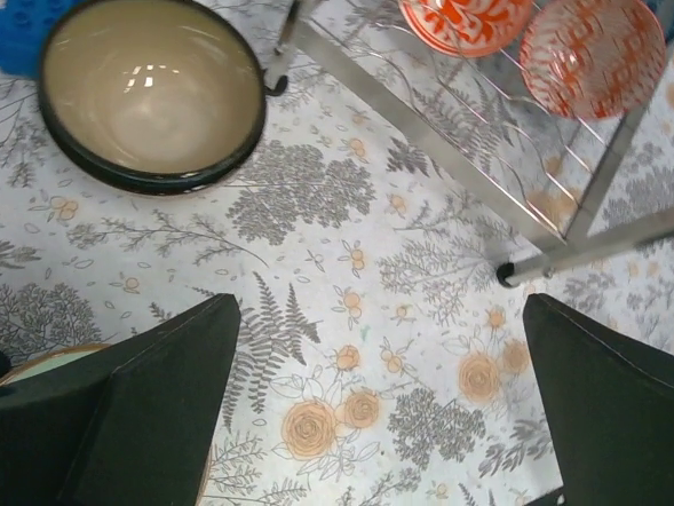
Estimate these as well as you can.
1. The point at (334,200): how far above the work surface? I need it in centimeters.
Roughly 0.0 cm.
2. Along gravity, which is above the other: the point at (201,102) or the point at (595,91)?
The point at (595,91).
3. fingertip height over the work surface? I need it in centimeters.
Roughly 23.1 cm.
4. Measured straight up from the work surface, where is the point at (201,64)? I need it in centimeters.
Roughly 6.5 cm.
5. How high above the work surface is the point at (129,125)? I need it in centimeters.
Roughly 3.0 cm.
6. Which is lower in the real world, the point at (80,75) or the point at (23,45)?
The point at (23,45).
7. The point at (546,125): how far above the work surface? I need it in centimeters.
Roughly 0.0 cm.
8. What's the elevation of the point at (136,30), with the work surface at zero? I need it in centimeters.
Roughly 8.0 cm.
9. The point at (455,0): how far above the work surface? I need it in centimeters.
Roughly 4.9 cm.
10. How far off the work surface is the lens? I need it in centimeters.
Roughly 37.1 cm.
